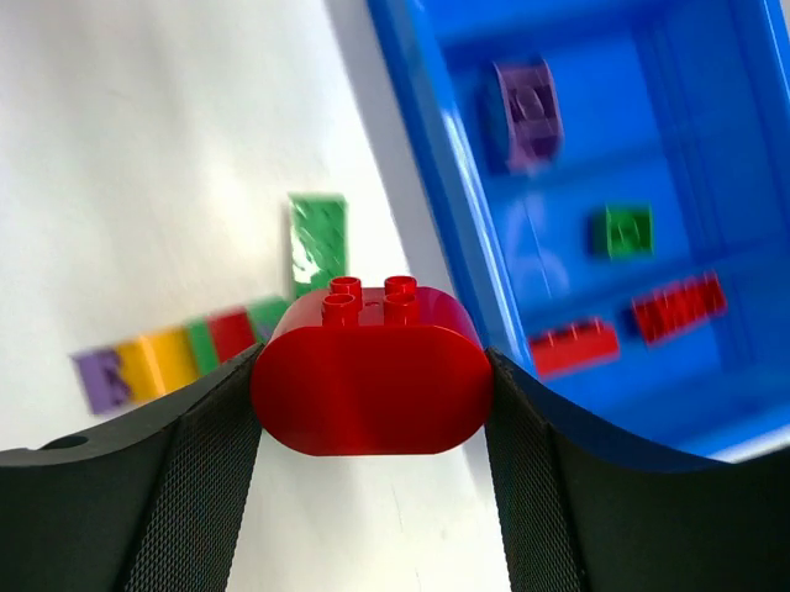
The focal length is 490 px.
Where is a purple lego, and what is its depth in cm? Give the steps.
Position in the image: (108, 391)
Edges: (94, 351), (114, 408)
Apparent size = sqrt((114 - 94)**2 + (408 - 351)**2) = 60 px
Real size ~ 2.9 cm
Depth = focal length * real size / apparent size = 490 * 2.9 / 60 = 23.7 cm
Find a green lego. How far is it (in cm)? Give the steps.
Position in the image: (316, 215)
Edges: (292, 246), (345, 244)
Apparent size = sqrt((345 - 292)**2 + (246 - 244)**2) = 53 px
Real size ~ 3.0 cm
Depth = focal length * real size / apparent size = 490 * 3.0 / 53 = 27.7 cm
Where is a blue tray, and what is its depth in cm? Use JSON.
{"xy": [670, 85], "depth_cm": 31.6}
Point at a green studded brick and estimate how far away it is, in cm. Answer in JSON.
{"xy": [201, 344], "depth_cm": 23.6}
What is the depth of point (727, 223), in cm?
31.2
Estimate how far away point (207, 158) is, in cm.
29.4
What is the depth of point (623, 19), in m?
0.305
